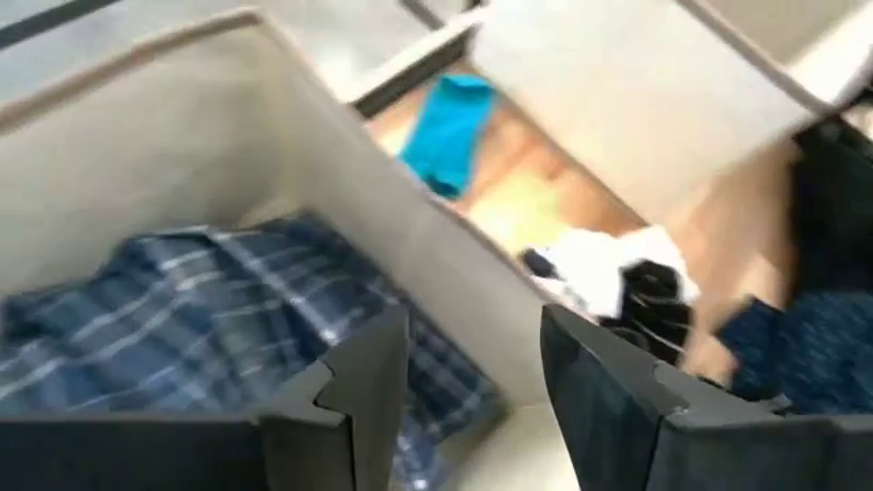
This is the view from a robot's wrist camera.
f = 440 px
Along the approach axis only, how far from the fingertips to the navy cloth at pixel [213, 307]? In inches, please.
5.4 in
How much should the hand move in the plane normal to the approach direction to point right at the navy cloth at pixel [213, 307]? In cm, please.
14.6 cm left / 6.7 cm down
